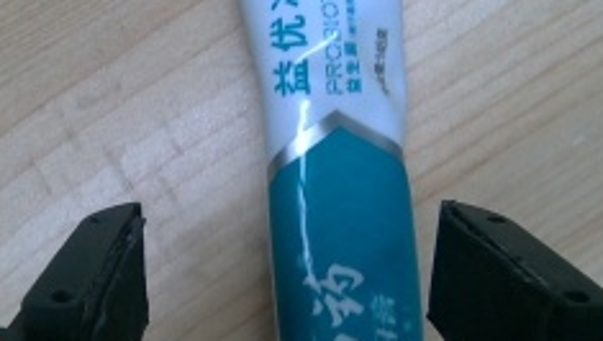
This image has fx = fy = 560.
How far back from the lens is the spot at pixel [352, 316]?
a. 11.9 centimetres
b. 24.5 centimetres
a
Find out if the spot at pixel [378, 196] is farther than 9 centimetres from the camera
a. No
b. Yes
b
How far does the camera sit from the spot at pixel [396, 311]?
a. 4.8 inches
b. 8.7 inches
a
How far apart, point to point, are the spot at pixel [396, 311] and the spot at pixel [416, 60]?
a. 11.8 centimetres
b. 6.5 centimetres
b
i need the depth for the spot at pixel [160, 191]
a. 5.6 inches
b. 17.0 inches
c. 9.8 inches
a
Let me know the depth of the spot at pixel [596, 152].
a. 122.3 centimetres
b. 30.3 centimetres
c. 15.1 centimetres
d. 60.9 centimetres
c
